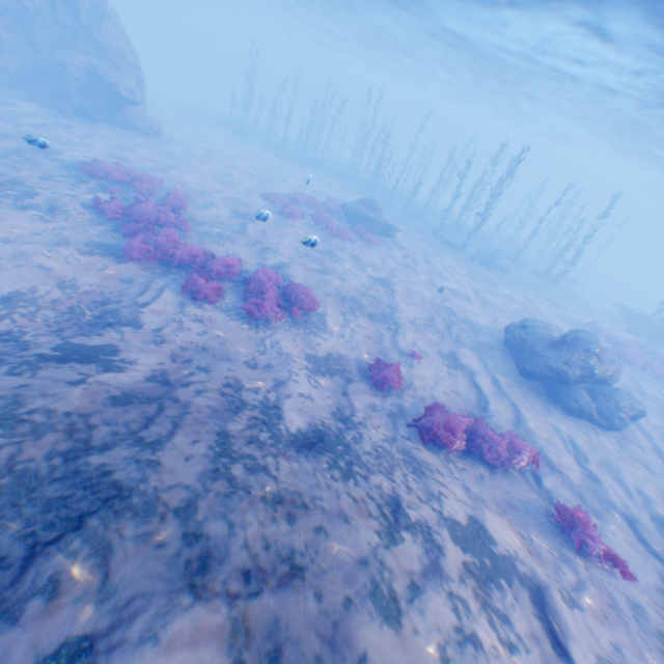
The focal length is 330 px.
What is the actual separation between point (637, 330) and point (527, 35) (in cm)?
2109

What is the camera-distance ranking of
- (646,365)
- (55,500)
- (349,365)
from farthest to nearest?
(646,365)
(349,365)
(55,500)

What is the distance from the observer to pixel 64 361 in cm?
570

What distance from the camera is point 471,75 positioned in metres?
32.6

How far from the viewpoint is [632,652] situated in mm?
4793

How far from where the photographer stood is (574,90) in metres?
24.9

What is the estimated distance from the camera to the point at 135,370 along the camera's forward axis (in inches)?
240

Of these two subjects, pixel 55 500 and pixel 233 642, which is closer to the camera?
pixel 233 642

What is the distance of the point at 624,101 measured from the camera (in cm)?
2288

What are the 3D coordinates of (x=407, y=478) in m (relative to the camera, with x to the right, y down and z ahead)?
(1.34, 2.61, 5.90)

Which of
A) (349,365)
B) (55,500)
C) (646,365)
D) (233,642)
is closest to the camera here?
(233,642)

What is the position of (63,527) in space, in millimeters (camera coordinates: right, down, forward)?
(-2517, 1835, 3115)

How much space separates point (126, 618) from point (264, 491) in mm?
1758

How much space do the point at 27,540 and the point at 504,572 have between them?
18.9 feet

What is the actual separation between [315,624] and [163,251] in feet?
34.8

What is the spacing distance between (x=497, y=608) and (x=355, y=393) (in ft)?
16.4

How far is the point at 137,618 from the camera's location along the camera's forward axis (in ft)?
8.80

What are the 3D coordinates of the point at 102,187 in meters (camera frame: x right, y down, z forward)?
(-9.43, -5.94, 13.62)

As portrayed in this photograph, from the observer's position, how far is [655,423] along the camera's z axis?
1350 cm

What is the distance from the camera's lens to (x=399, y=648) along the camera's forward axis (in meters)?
3.36

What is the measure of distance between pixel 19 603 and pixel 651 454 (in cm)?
1613

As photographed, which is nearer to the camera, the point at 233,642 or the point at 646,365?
the point at 233,642

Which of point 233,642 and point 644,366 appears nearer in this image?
point 233,642
